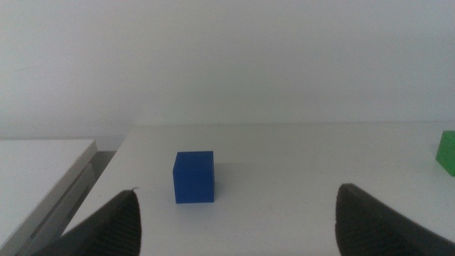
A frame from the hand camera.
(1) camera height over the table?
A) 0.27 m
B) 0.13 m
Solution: A)
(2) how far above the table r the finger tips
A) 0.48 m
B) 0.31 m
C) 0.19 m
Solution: C)
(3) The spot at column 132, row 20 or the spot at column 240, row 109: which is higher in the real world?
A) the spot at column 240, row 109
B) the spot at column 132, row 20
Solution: B)
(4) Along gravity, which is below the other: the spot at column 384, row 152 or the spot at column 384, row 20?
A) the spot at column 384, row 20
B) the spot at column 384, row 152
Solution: B)
